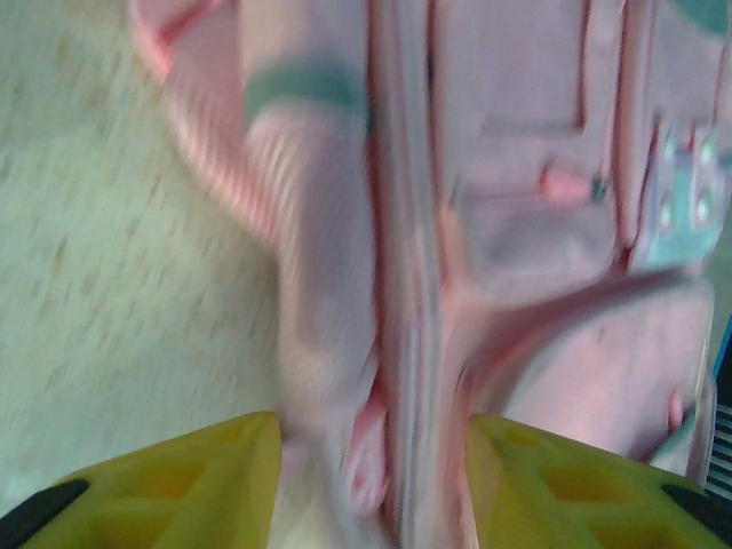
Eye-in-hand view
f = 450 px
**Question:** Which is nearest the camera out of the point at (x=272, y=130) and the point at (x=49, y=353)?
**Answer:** The point at (x=272, y=130)

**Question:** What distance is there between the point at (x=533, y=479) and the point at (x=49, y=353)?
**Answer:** Approx. 145 millimeters

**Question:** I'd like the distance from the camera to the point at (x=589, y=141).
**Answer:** Approx. 200 millimeters

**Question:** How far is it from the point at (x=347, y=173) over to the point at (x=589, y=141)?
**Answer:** Approx. 137 millimeters

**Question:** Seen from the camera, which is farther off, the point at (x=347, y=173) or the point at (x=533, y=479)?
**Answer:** The point at (x=347, y=173)

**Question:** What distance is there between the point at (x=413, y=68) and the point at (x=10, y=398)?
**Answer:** Approx. 159 millimeters

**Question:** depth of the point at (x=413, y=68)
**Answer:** Approx. 132 millimeters

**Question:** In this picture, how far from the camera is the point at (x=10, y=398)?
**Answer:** Approx. 135 millimeters

